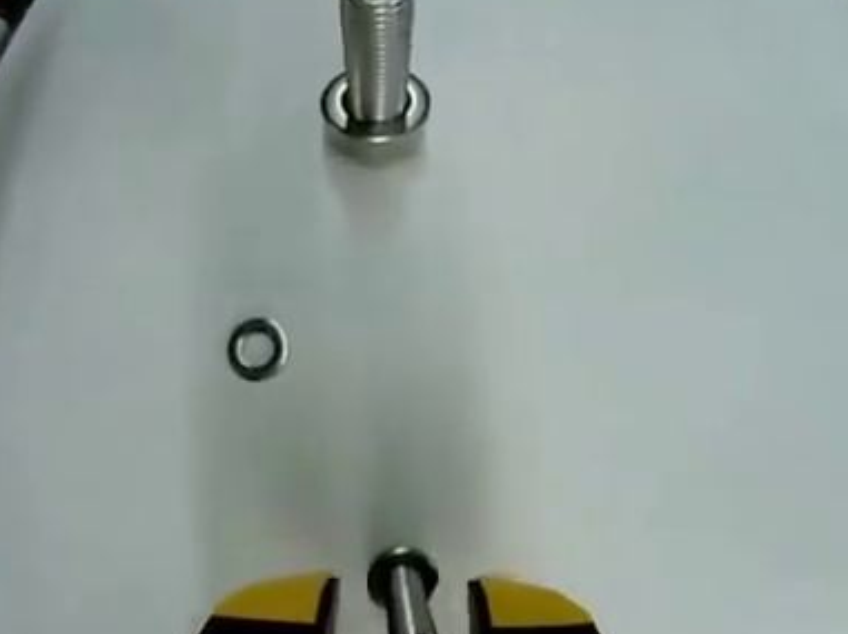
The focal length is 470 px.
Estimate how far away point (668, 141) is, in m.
0.156
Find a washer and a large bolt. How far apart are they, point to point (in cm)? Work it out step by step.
Washer: pixel (254, 350), depth ≈ 14.2 cm
Large bolt: pixel (377, 56), depth ≈ 10.7 cm
Gap across the image ≈ 8.7 cm
Depth gap = 14.2 − 10.7 = 3.5 cm
Total distance = √(gap across the image² + depth gap²) = √(8.7² + 3.5²) = 9.4 cm
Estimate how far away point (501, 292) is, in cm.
14.5
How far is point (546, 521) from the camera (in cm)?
13.4
